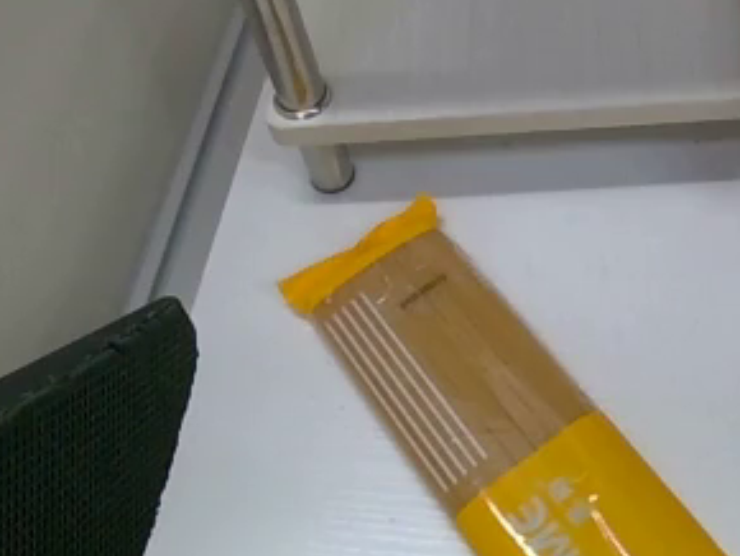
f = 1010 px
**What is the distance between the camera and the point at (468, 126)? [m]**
0.498 meters

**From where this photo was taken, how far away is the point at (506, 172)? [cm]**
55.3 centimeters

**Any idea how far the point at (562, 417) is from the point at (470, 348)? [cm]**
5.5 centimeters

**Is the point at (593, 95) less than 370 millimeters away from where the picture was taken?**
No

